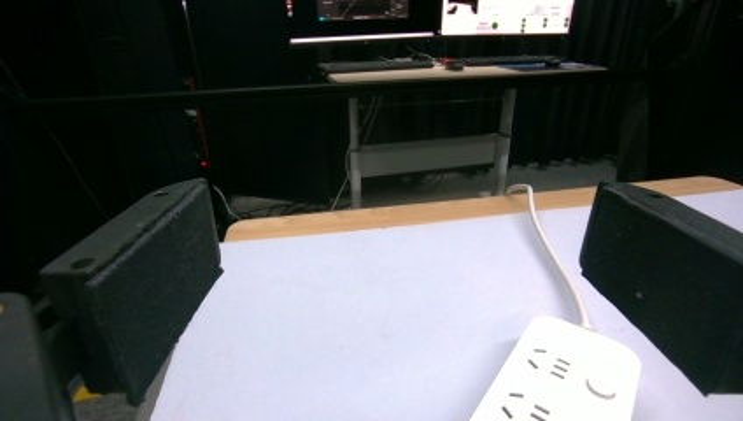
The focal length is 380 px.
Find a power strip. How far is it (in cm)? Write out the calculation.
Position in the image: (568, 376)
Opposite edges: (502, 369), (640, 369)
Size in the image = 640 - 502 = 138 px
Physical size ≈ 8.4 cm
Distance from the camera = focal length * physical size / size in the image = 380 * 8.4 / 138 = 23.1 cm
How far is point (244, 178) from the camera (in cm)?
212.3
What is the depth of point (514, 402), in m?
0.212
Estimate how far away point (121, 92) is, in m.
1.202
